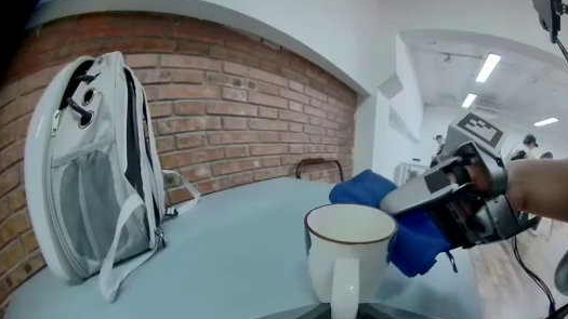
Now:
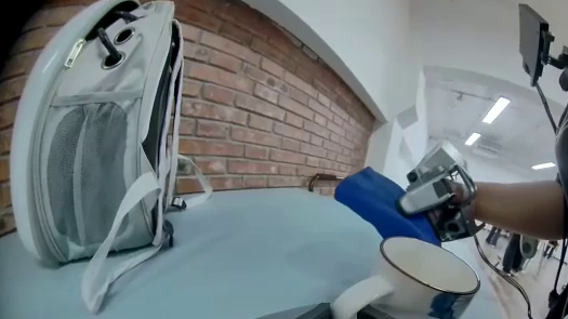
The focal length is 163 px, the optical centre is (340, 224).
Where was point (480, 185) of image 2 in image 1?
moved
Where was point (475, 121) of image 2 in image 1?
[468, 82]
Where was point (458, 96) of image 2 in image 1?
[445, 58]
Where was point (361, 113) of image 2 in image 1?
[340, 90]
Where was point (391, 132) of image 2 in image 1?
[376, 104]
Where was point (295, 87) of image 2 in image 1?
[263, 80]
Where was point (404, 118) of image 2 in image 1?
[387, 88]
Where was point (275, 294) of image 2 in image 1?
[237, 271]
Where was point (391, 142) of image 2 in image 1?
[377, 113]
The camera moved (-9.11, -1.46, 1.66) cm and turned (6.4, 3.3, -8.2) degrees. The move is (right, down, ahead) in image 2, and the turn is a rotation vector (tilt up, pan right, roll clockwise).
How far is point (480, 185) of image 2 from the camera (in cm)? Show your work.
In image 1: it moved, so can't triangulate
Estimated depth ≈ 22.9 cm
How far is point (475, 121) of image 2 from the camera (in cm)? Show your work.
In image 1: (468, 82)
Lens distortion: too large to triangulate
Estimated depth ≈ 309.2 cm
